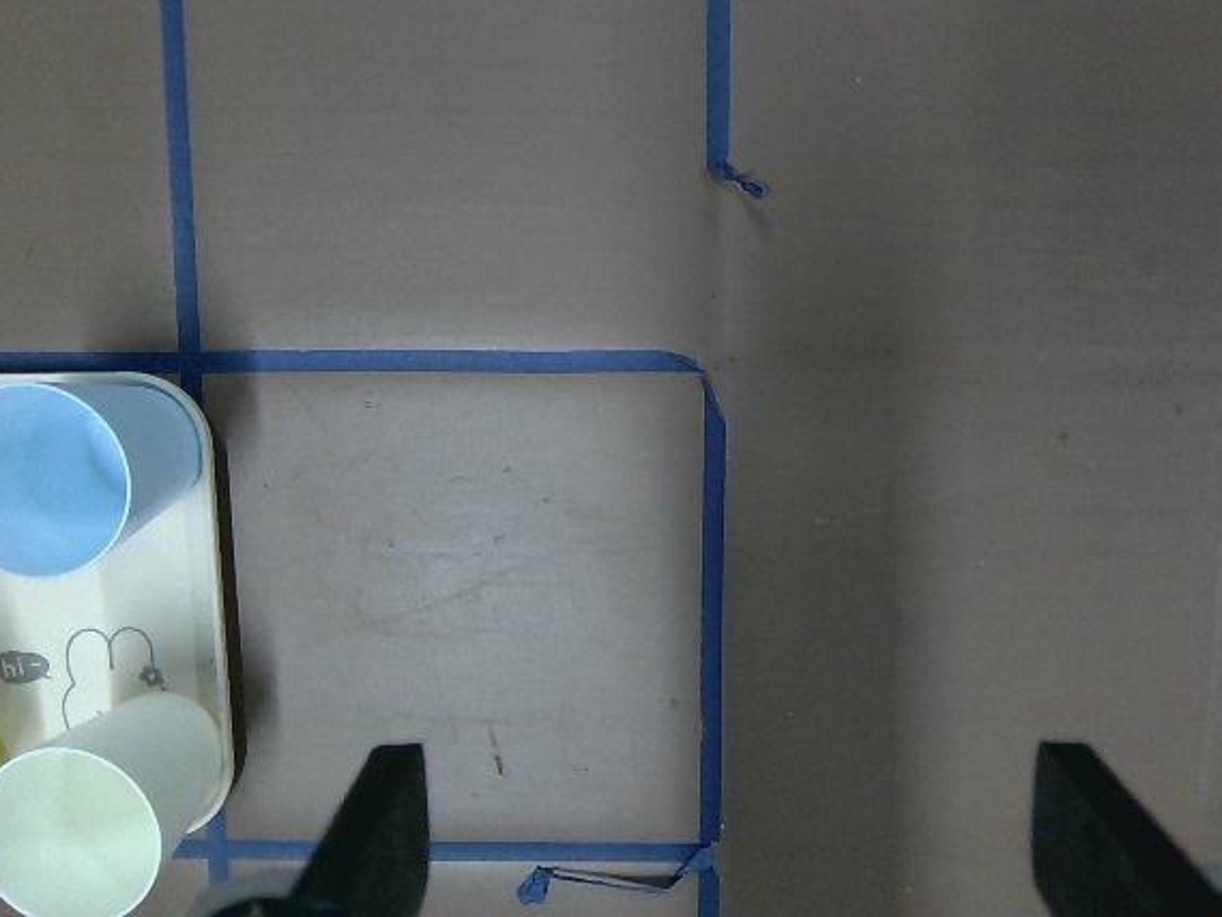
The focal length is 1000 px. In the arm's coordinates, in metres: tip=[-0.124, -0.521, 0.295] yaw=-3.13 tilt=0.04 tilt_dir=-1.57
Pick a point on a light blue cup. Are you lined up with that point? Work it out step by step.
Light blue cup: at (78, 464)
Spot straight below the gripper: (694, 481)
Error right in the image ~ -0.280 m
Error up in the image ~ 0.014 m
Image right, in the arm's axes = (cos(yaw), sin(yaw)) = (cos(-3.13), sin(-3.13)) = (-1.000, -0.012)
Image up, in the arm's axes = (-sin(yaw), cos(yaw)) = (0.012, -1.000)
Move = error right * image right + error up * image up = -0.280 * (-1.000, -0.012) + 0.014 * (0.012, -1.000) = (0.280, -0.011) m
Target = tip + move = (-0.124, -0.521) + (0.280, -0.011) = (0.156, -0.532) m
Distance to move = sqrt(0.280**2 + (-0.011)**2) = 0.280 m
Lined up (within 0.02 m)? 0.280 >= 0.02, so no
